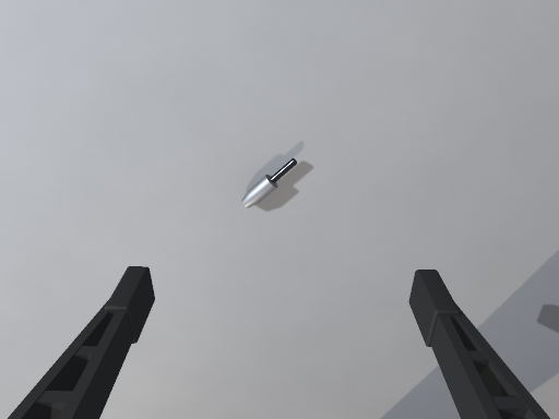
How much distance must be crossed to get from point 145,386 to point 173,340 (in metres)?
0.060

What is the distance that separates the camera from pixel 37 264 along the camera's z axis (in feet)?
0.841

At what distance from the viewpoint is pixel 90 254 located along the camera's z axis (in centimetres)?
25.3

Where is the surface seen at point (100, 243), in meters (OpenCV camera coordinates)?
(-0.112, 0.022, 0.249)

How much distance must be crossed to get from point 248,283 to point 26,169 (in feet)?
0.484

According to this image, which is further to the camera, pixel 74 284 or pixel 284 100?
pixel 74 284

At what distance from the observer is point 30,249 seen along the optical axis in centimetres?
25.0

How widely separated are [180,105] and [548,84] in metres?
0.189

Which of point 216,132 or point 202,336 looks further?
point 202,336

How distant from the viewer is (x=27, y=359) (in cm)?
30.2

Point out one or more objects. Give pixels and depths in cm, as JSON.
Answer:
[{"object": "plug", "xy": [265, 186], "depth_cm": 21.9}]

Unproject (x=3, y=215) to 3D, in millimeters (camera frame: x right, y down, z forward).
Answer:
(-166, 4, 238)

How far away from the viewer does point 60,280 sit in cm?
26.3

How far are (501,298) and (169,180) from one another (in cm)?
23.6

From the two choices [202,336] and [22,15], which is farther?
[202,336]

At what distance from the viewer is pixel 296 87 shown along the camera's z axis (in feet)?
0.660

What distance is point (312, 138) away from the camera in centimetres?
21.5

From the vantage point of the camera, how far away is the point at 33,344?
0.294 meters
